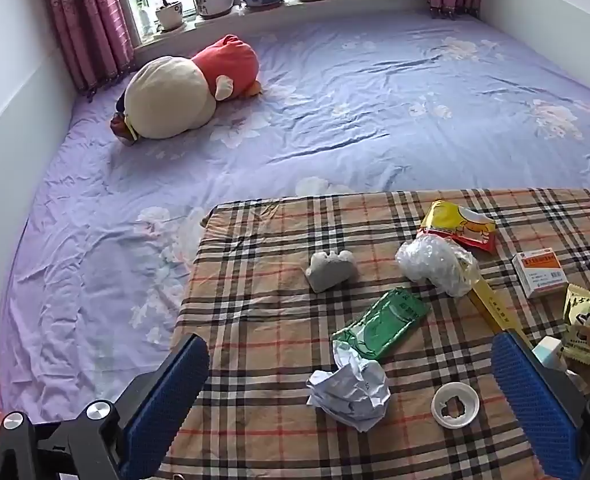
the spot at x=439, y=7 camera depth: 1413 mm
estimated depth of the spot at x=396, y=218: 405 mm
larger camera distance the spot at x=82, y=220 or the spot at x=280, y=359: the spot at x=82, y=220
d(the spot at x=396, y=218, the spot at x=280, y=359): 214 mm
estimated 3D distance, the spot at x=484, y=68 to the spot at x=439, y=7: 601 mm
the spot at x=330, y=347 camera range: 308 mm
